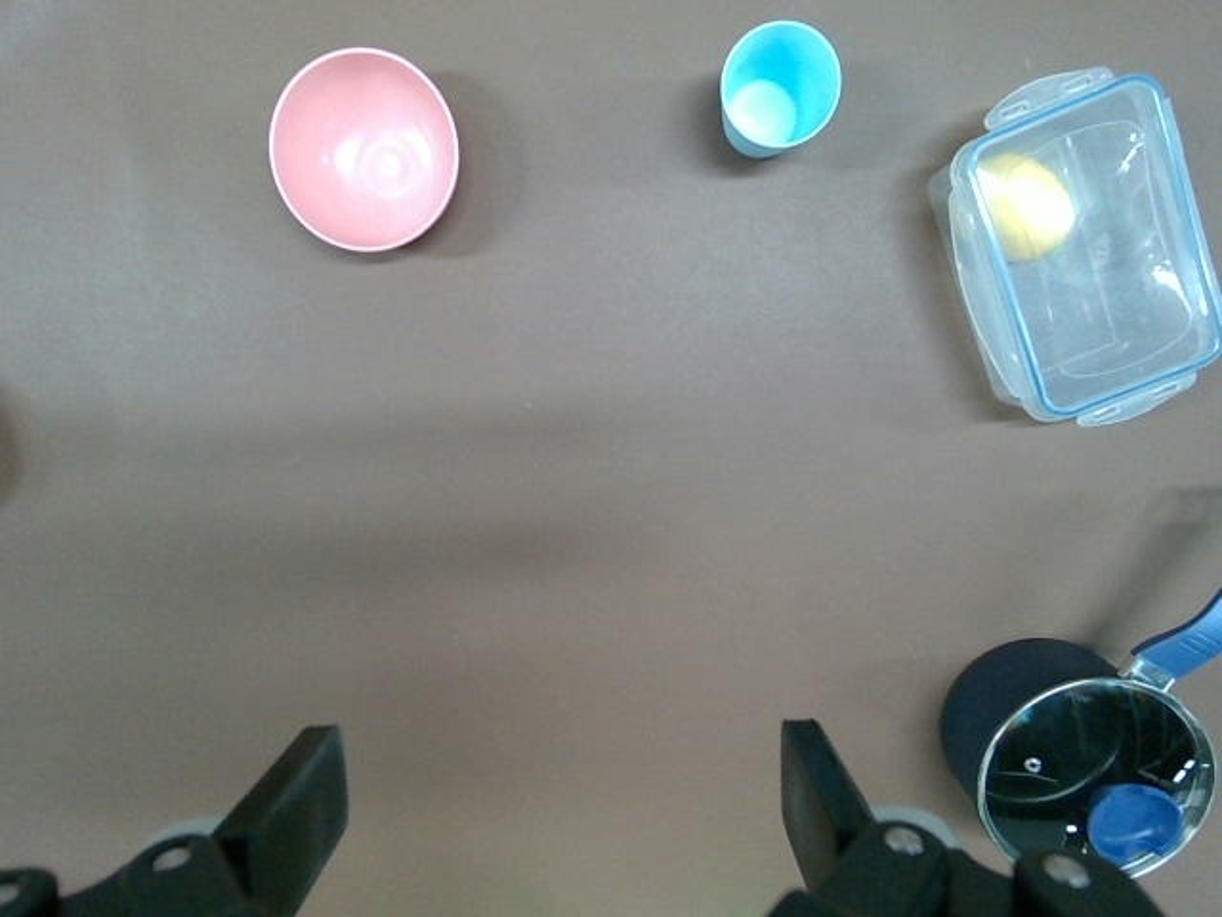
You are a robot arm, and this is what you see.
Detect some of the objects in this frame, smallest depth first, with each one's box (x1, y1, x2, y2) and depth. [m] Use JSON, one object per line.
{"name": "yellow ball", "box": [978, 153, 1075, 262], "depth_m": 0.511}
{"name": "clear plastic food container", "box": [930, 67, 1222, 426], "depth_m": 0.539}
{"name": "blue cup", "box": [720, 21, 842, 159], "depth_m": 0.540}
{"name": "pink bowl", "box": [269, 48, 458, 252], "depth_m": 0.559}

